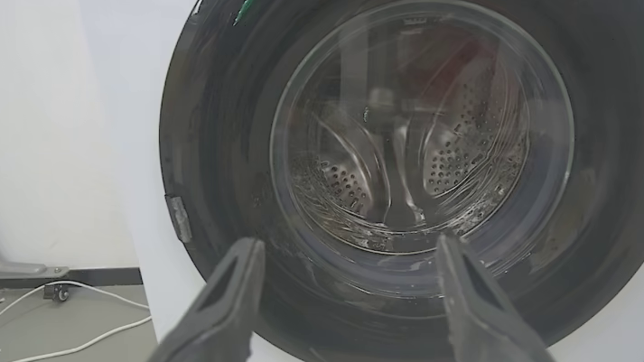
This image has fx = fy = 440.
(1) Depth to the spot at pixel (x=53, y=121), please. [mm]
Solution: 1064
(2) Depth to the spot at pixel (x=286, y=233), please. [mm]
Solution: 487
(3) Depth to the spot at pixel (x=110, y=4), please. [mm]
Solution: 410
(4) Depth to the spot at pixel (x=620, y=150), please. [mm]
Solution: 401
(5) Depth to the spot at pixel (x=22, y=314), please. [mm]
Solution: 1100
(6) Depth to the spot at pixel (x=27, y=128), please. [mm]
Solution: 1070
